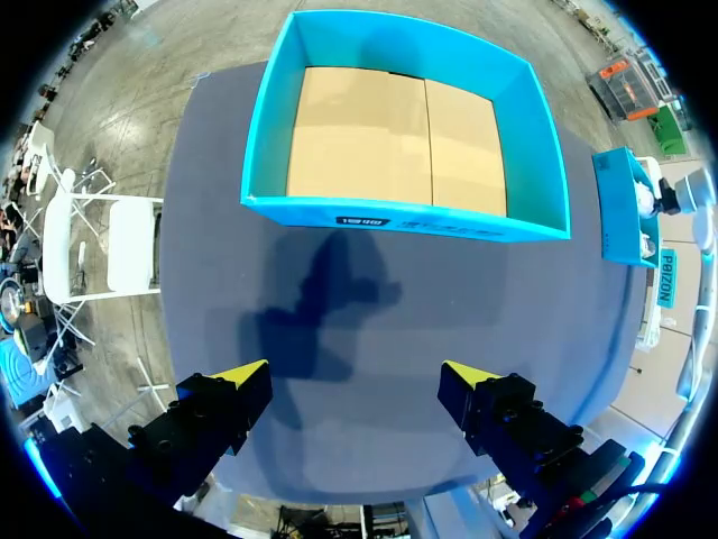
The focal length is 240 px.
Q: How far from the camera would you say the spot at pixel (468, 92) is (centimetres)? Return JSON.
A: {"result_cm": 31.0}
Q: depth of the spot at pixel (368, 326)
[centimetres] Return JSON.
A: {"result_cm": 33.9}
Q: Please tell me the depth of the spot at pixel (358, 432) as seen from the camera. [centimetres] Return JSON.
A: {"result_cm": 35.7}
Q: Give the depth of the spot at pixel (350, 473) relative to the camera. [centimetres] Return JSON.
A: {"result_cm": 36.7}
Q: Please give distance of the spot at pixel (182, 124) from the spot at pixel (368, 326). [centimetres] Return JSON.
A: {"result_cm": 49.7}
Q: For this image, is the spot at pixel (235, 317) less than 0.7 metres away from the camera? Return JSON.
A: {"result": true}
